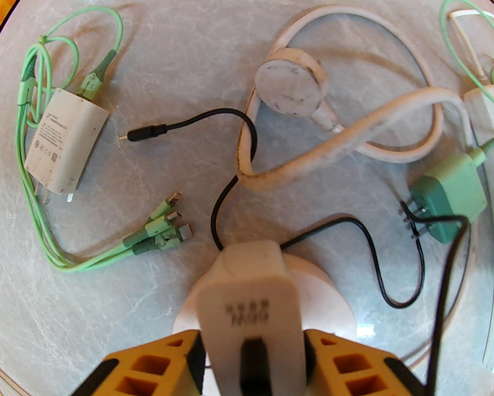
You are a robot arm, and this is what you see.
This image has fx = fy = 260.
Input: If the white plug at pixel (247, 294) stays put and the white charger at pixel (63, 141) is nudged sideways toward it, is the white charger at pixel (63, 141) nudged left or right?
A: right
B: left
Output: A
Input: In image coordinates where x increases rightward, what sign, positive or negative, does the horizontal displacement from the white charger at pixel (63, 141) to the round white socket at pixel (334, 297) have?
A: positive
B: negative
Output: A
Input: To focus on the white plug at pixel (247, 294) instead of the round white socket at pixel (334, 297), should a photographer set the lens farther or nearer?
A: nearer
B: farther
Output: A
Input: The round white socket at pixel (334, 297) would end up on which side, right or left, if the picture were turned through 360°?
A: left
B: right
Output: B
